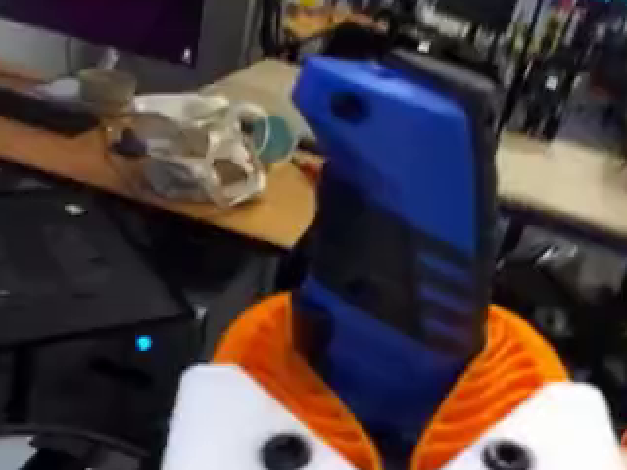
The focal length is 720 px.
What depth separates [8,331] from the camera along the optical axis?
834 mm

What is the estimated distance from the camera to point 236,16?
2.964 meters

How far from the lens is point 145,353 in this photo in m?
2.201

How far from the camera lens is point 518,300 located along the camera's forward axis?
107.07 inches

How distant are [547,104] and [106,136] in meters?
1.756

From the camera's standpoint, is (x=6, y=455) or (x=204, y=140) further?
(x=204, y=140)

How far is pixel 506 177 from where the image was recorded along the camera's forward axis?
2312 millimetres

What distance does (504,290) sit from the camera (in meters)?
2.715

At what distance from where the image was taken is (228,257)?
1543mm

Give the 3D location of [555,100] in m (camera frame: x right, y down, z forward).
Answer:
(0.954, -0.530, 2.764)

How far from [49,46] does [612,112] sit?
4.573m

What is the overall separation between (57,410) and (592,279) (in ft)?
6.636

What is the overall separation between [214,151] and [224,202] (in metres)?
0.106

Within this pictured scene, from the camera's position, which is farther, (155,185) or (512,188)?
(512,188)

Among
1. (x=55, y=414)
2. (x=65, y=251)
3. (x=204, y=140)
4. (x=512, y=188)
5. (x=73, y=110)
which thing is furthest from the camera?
(x=512, y=188)

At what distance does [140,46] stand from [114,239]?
0.963 meters

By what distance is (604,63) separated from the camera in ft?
19.020

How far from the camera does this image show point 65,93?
1.936 meters

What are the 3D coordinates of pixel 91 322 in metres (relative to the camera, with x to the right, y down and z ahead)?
(-0.258, 0.103, 0.864)

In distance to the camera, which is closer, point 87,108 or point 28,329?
point 28,329

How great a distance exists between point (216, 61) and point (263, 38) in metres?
0.360

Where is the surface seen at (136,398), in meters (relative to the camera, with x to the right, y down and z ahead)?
(-0.503, 0.470, 2.097)

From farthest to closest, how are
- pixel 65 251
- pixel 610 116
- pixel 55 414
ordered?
pixel 610 116 → pixel 55 414 → pixel 65 251
